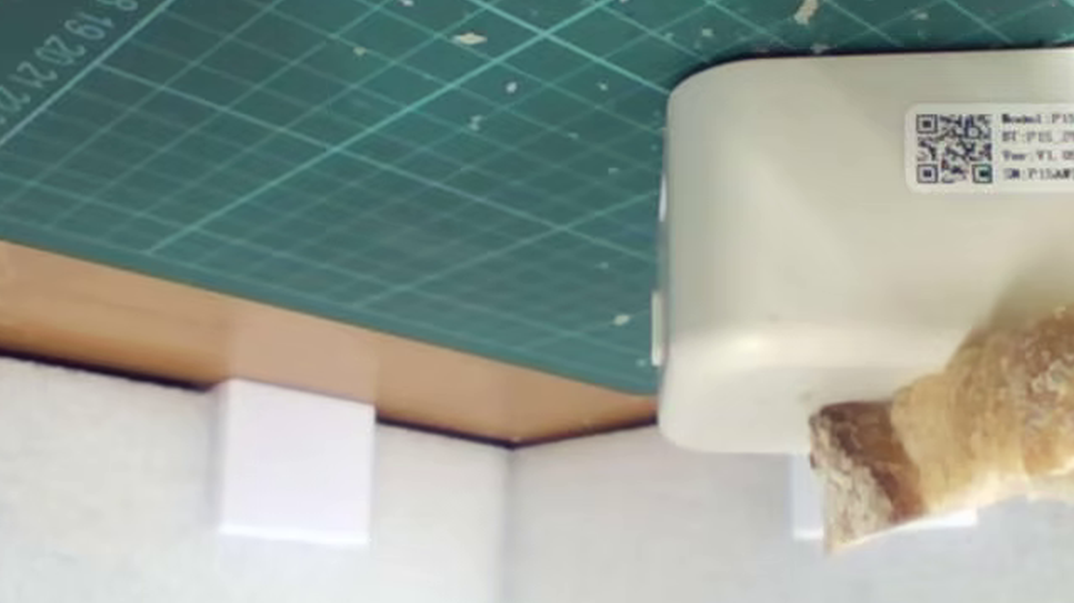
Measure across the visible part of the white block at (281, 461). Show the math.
True span ≈ 7.4 cm
Edges: (213, 458), (373, 467)
Span in pixels = √((373 − 213)² + (467 − 458)²) = 160 px
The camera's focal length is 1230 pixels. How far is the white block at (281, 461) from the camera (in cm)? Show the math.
Depth = focal length × true span ÷ span in pixels = 1230 × 7.4 ÷ 160 = 56.9 cm
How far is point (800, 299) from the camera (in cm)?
23.4
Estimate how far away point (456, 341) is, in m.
0.46
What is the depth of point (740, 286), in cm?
23.7
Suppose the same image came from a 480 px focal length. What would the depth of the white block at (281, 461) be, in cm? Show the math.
Depth = focal length × true span ÷ span in pixels = 480 × 7.4 ÷ 160 = 22.2 cm
